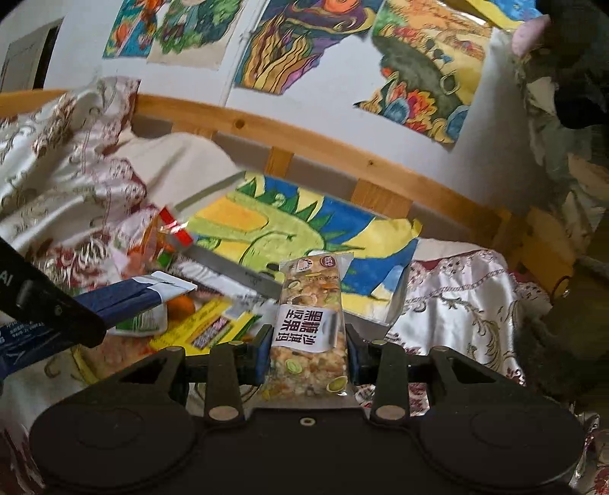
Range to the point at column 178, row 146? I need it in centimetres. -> 49.9 cm
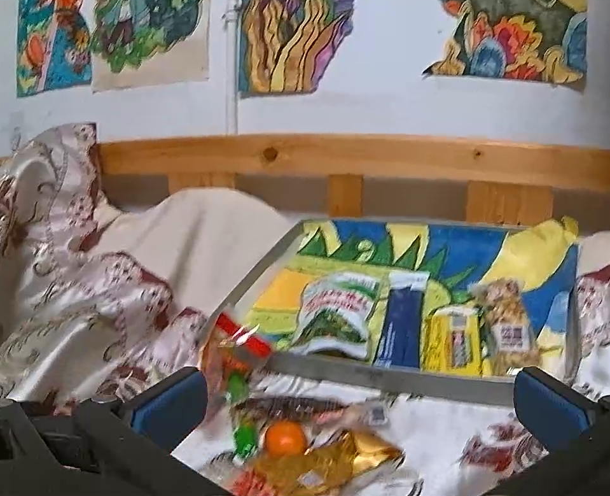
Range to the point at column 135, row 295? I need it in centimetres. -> 50.3 cm
